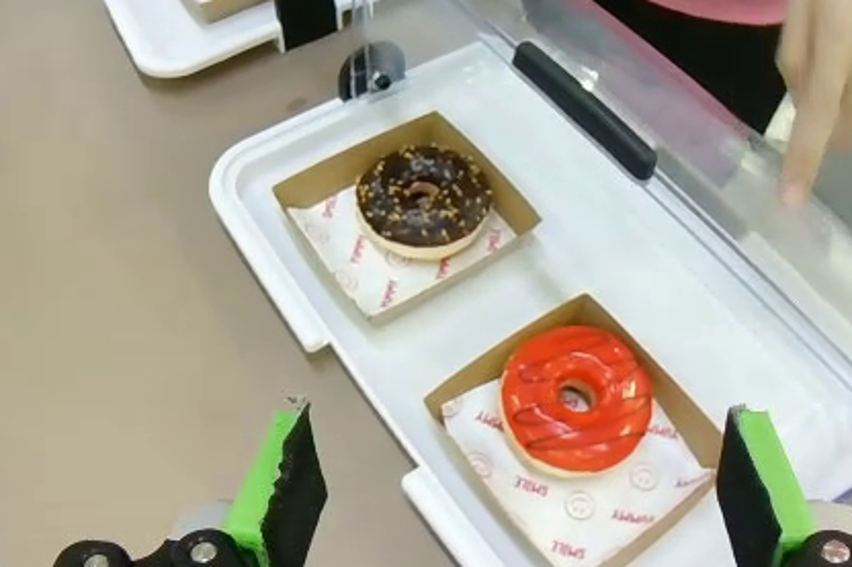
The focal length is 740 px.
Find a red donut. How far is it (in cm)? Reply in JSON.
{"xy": [566, 441], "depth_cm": 40.3}
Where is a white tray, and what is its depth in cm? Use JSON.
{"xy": [615, 238], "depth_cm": 54.0}
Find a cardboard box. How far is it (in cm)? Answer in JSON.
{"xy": [697, 430], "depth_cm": 43.3}
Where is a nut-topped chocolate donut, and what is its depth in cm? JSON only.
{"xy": [424, 197], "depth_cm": 51.0}
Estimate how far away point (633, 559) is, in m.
0.395
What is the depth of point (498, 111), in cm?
60.6
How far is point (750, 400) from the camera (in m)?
0.470
